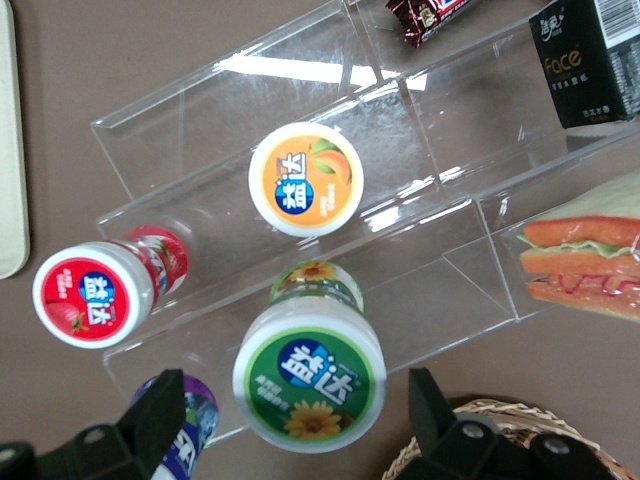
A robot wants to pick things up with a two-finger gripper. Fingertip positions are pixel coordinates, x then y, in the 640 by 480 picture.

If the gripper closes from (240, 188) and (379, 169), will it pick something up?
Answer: Yes

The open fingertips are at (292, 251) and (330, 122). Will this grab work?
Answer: No

